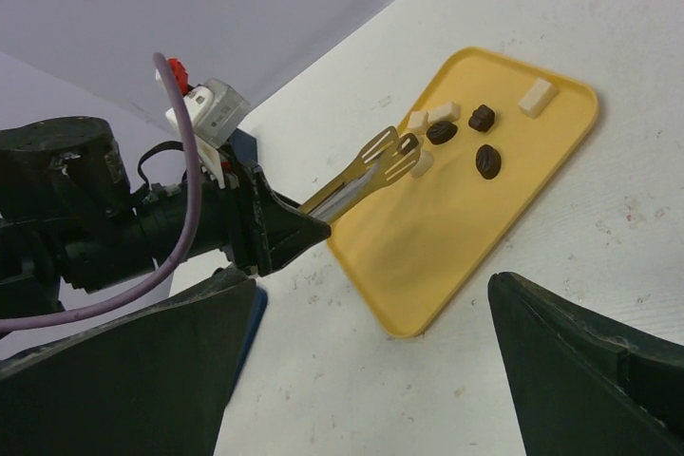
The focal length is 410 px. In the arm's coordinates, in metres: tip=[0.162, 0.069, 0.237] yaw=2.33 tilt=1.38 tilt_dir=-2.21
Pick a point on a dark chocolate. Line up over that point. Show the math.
Dark chocolate: pixel (487, 157)
Going straight down, the gripper lands at: (576, 354)
Gap right in the image ≈ -0.044 m
Gap up in the image ≈ 0.195 m
Image right, in the arm's axes = (cos(yaw), sin(yaw)) = (cos(2.33), sin(2.33)) = (-0.688, 0.725)
Image up, in the arm's axes = (-sin(yaw), cos(yaw)) = (-0.725, -0.688)
Move = gap right × image right + gap up × image up = -0.044 × (-0.688, 0.725) + 0.195 × (-0.725, -0.688) = (-0.111, -0.166) m
Goal = tip + move = (0.162, 0.069) + (-0.111, -0.166) = (0.051, -0.097) m
Length of the move = √((-0.111)² + (-0.166)²) = 0.200 m
Lined up before moving (within 0.02 m)? 0.200 ≥ 0.02, so no
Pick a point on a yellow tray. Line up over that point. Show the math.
Yellow tray: pixel (411, 241)
Going straight down, the gripper lands at: (576, 354)
Gap right in the image ≈ -0.152 m
Gap up in the image ≈ 0.137 m
Image right, in the arm's axes = (cos(yaw), sin(yaw)) = (cos(2.33), sin(2.33)) = (-0.688, 0.725)
Image up, in the arm's axes = (-sin(yaw), cos(yaw)) = (-0.725, -0.688)
Move = gap right × image right + gap up × image up = -0.152 × (-0.688, 0.725) + 0.137 × (-0.725, -0.688) = (0.005, -0.204) m
Goal = tip + move = (0.162, 0.069) + (0.005, -0.204) = (0.167, -0.135) m
Length of the move = √(0.005² + (-0.204)²) = 0.204 m
Lined up before moving (within 0.02 m)? 0.204 ≥ 0.02, so no
